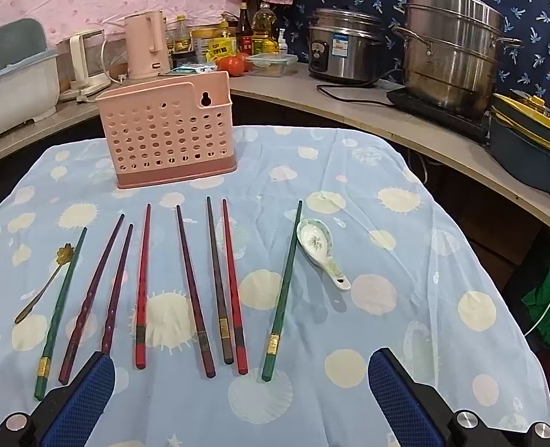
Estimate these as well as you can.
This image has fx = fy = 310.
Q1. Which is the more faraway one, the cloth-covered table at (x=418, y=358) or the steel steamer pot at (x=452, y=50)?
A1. steel steamer pot

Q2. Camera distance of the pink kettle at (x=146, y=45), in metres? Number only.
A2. 0.878

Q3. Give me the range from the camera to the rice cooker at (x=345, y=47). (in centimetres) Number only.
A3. 88.5

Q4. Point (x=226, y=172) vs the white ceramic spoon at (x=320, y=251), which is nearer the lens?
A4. white ceramic spoon at (x=320, y=251)

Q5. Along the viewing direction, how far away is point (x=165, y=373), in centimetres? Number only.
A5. 21.2

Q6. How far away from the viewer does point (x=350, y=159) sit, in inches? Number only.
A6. 20.0

